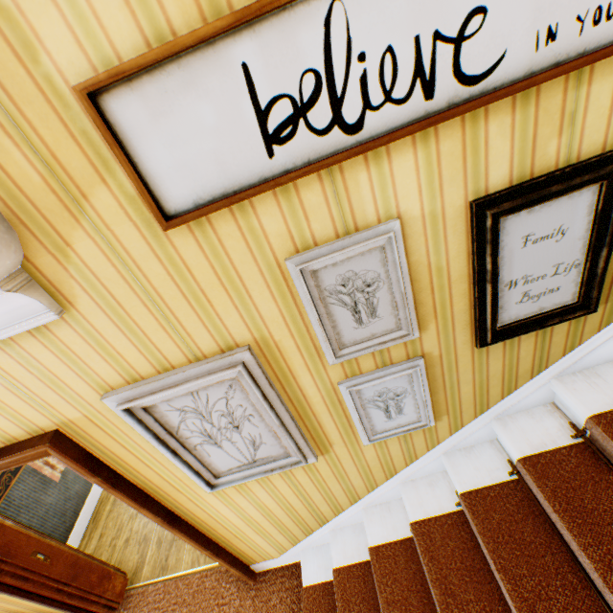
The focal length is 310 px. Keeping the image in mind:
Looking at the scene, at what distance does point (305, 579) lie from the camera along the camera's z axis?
2.53 metres

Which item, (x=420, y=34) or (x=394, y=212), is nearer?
(x=420, y=34)

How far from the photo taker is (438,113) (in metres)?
0.93

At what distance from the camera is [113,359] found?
4.46 feet

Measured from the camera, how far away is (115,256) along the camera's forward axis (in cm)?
110

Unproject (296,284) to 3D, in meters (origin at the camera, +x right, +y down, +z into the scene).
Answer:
(-0.04, -0.09, 1.22)

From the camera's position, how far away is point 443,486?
6.95 ft

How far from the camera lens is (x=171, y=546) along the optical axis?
10.9 feet

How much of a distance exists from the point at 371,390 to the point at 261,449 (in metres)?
0.75

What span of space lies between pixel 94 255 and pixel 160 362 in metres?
0.54

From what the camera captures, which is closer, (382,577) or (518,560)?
(518,560)

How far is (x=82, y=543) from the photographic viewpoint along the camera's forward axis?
3707mm

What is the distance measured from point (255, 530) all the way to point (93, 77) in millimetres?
2878

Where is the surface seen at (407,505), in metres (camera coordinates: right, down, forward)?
(0.69, 1.36, 2.10)

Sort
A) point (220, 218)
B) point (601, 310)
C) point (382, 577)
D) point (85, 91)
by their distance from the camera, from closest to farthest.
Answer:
point (85, 91)
point (220, 218)
point (601, 310)
point (382, 577)

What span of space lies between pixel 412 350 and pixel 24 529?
3.43m

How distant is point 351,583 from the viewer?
7.30 ft

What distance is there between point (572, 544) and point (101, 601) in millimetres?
3901

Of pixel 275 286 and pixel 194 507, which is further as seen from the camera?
pixel 194 507

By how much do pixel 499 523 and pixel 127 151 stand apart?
2411 millimetres

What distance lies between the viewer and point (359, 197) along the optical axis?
108 cm

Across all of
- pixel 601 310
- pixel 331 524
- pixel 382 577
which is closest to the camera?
pixel 601 310

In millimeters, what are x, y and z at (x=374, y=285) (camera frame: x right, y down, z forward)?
(280, -85, 1272)
